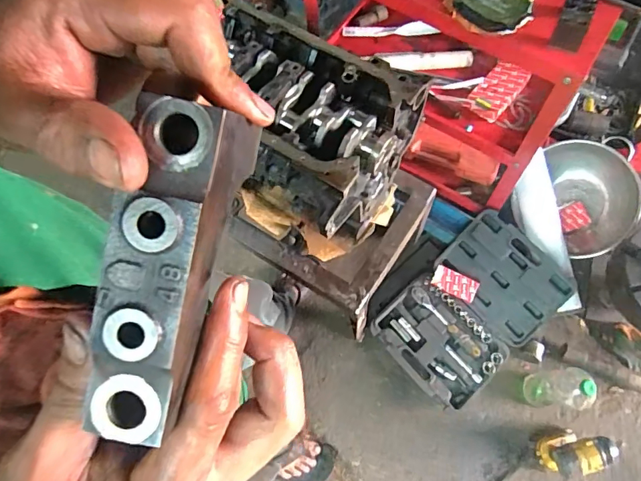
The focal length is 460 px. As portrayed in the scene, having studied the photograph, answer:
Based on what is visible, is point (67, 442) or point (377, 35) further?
point (377, 35)

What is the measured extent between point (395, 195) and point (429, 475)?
0.732 m

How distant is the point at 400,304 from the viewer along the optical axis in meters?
1.338

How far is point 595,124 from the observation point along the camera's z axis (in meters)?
1.462

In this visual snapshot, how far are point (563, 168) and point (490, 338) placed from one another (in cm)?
59.9

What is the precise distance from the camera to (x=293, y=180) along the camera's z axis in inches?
34.46

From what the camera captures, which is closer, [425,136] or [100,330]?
[100,330]

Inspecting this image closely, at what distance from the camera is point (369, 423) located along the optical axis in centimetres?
126.5

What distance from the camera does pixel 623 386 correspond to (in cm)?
122.5

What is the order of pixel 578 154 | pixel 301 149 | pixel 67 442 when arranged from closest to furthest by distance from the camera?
pixel 67 442 < pixel 301 149 < pixel 578 154

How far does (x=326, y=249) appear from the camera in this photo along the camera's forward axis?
3.694 ft

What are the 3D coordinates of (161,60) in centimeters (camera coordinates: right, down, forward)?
(-5.7, -6.5, 16.7)

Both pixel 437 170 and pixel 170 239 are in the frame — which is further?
pixel 437 170

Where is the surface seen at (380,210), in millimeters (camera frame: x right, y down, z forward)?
(157, -79, 1160)

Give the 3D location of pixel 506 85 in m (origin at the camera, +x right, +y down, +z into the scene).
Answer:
(0.504, -0.420, 1.174)

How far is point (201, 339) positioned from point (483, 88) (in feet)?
3.941

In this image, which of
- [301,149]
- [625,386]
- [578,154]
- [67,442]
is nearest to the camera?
[67,442]

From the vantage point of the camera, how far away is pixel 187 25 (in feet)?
0.487

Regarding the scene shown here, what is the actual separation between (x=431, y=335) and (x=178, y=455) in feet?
3.941

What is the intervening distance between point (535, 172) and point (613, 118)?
1.333ft

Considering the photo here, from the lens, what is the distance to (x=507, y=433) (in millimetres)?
1243

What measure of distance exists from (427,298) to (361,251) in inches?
9.94

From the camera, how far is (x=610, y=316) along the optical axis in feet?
4.311
